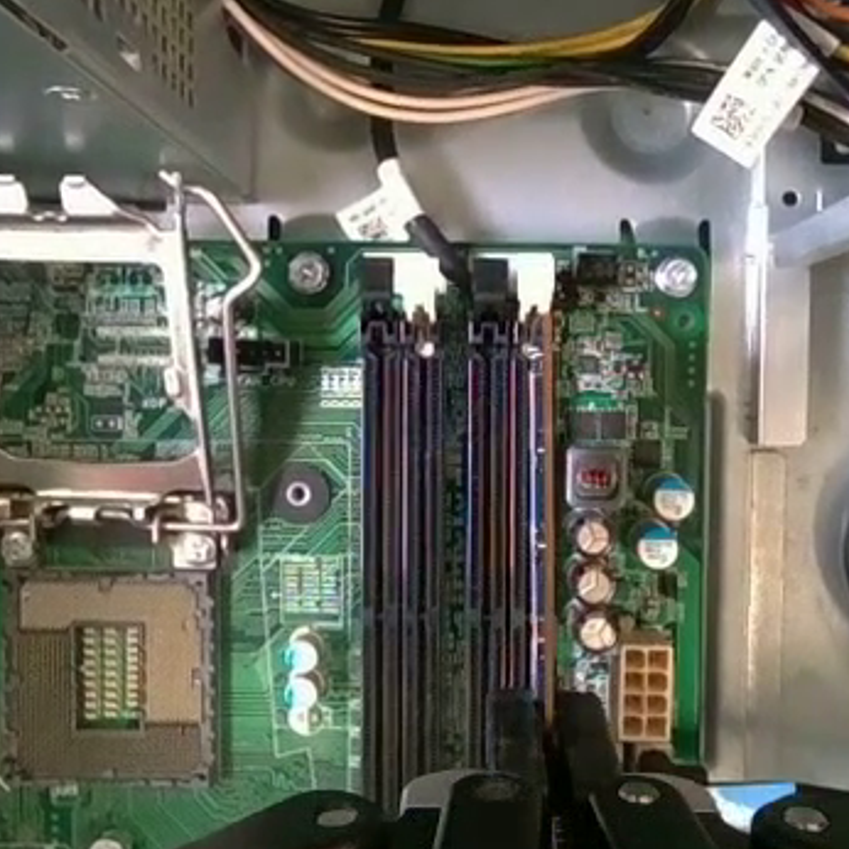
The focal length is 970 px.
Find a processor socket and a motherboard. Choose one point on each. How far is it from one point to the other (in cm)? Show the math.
Processor socket: at (119, 671), depth ≈ 19.2 cm
Motherboard: at (87, 533), depth ≈ 18.9 cm
Difference across the image ≈ 2.8 cm
Depth difference = 19.2 − 18.9 = 0.3 cm
Straight-line distance = √(difference across the image² + depth difference²) = √(2.8² + 0.3²) = 2.8 cm
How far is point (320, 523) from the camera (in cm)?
19.2
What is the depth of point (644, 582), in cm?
18.7
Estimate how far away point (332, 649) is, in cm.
19.3
